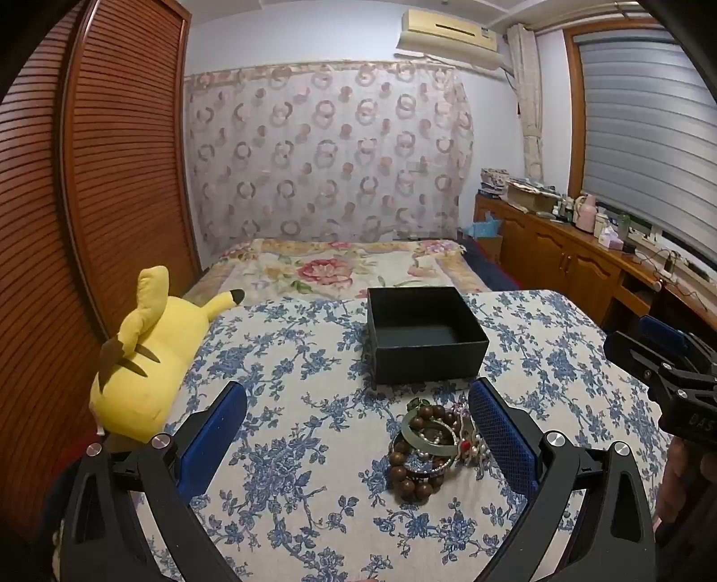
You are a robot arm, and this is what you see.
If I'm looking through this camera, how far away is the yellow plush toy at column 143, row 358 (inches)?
approximately 17 in
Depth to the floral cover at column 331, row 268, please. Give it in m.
approximately 1.29 m
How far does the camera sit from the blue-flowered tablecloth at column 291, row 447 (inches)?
approximately 9 in
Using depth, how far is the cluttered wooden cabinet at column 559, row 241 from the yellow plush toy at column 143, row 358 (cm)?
approximately 193 cm
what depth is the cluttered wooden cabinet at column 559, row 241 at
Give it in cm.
approximately 130 cm
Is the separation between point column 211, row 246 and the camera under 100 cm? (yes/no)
no
